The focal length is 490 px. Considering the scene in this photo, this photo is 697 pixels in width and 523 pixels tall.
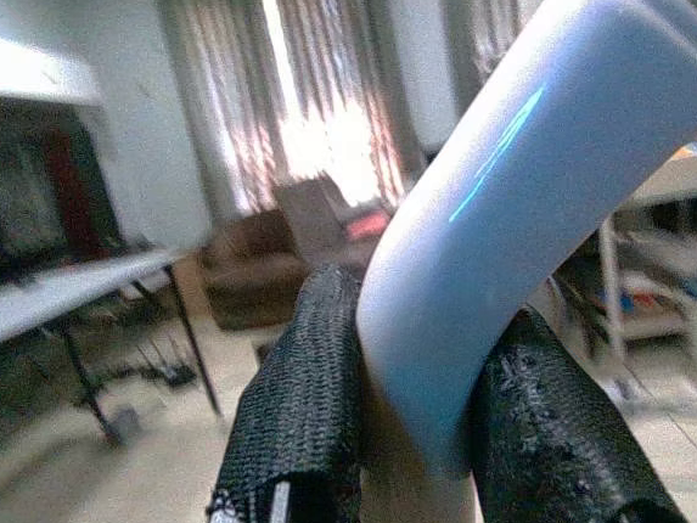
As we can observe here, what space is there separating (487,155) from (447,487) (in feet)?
0.17

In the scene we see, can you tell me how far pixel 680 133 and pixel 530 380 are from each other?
38mm

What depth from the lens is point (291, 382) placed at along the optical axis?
0.202 feet

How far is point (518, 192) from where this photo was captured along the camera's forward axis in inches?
2.49

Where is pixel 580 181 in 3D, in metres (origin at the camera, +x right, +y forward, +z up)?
(0.030, 0.063, 0.010)

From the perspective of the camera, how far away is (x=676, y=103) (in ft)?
0.20

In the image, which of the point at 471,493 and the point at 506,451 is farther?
the point at 471,493

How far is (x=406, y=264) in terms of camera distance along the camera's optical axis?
0.07 metres

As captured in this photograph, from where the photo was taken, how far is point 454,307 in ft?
0.22

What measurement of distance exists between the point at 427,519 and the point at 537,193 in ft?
0.18

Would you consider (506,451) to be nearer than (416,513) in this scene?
Yes

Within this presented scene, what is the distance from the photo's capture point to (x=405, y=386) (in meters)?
0.07

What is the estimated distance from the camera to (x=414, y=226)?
69 mm

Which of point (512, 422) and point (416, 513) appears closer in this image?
point (512, 422)

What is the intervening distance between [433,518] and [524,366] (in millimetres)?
34

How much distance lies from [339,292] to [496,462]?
3.4 cm

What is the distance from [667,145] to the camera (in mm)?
63

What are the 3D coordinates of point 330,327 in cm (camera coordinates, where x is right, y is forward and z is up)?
(-0.3, 7.1, -0.9)

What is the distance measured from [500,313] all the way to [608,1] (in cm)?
4.2

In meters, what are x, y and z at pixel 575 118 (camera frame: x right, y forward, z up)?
(0.029, 0.061, 0.018)

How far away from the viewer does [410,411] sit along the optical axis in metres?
0.07
